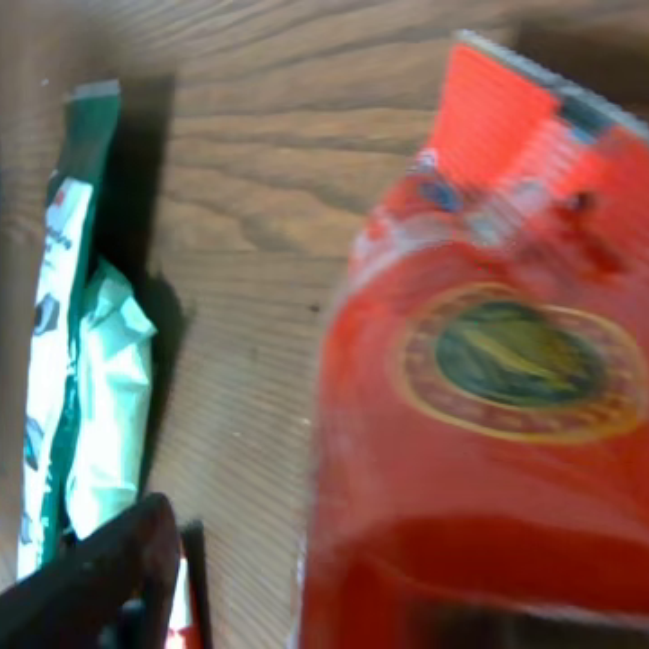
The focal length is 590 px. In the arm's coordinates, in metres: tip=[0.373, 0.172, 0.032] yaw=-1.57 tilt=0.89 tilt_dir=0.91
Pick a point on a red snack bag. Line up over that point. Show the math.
Red snack bag: at (615, 348)
Spot straight below the gripper: (539, 496)
Gap right in the image ≈ 0.024 m
Gap up in the image ≈ 0.031 m
Image right, in the arm's axes = (cos(yaw), sin(yaw)) = (cos(-1.57), sin(-1.57)) = (0.001, -1.000)
Image up, in the arm's axes = (-sin(yaw), cos(yaw)) = (1.000, 0.001)
Move = gap right × image right + gap up × image up = 0.024 × (0.001, -1.000) + 0.031 × (1.000, 0.001) = (0.031, -0.024) m
Goal = tip + move = (0.373, 0.172) + (0.031, -0.024) = (0.404, 0.148) m
Length of the move = √(0.031² + (-0.024)²) = 0.039 m
Already lined up (within 0.02 m)? 0.039 ≥ 0.02, so no
